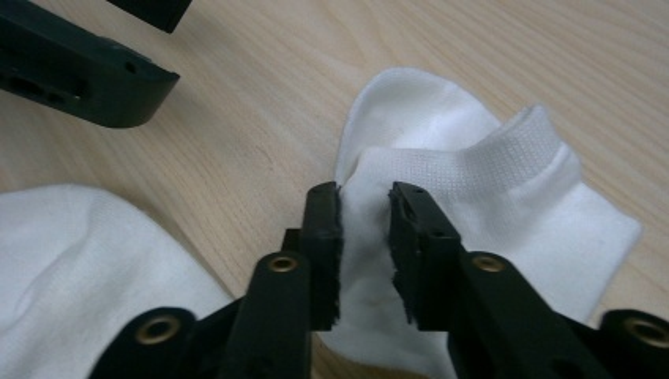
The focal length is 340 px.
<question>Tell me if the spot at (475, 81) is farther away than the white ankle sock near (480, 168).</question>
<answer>yes</answer>
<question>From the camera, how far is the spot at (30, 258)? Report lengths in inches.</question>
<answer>4.0 inches</answer>
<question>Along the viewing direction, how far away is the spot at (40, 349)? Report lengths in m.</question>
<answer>0.094 metres</answer>
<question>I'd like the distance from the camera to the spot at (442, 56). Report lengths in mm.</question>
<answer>155 millimetres</answer>
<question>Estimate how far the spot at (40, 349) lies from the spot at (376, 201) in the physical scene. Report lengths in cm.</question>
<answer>10.1 centimetres</answer>
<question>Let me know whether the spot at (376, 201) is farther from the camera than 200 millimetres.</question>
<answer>no</answer>
